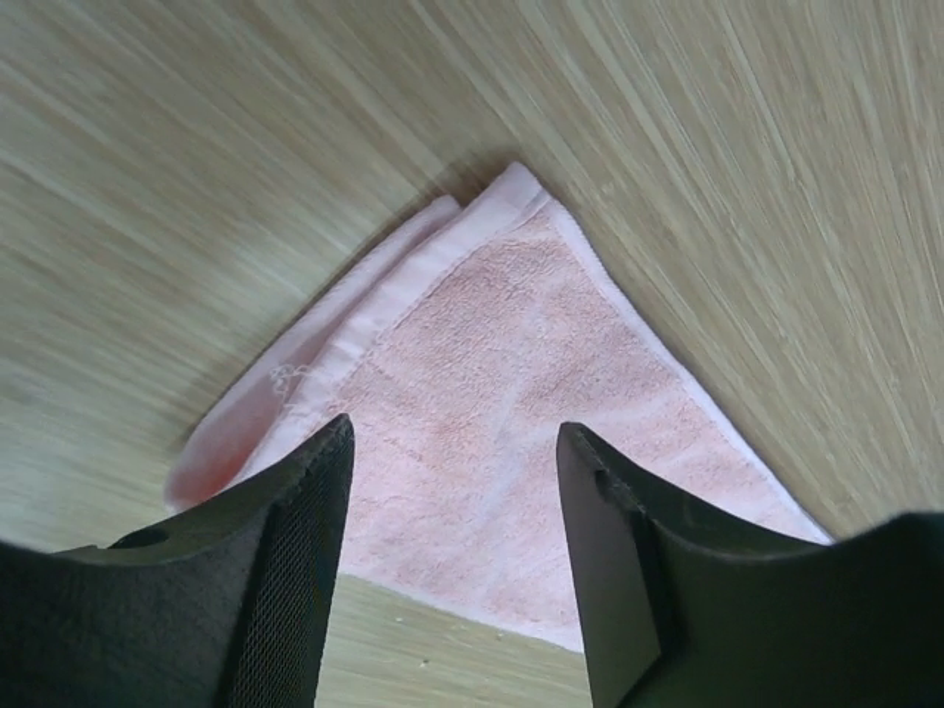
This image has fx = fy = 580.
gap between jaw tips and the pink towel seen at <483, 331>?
Right now, the pink towel seen at <483, 331> is 79 millimeters from the gripper tips.
